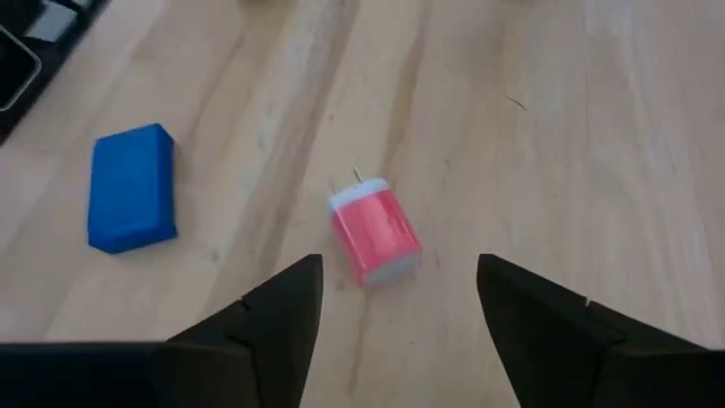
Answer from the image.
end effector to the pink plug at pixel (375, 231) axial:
3 centimeters
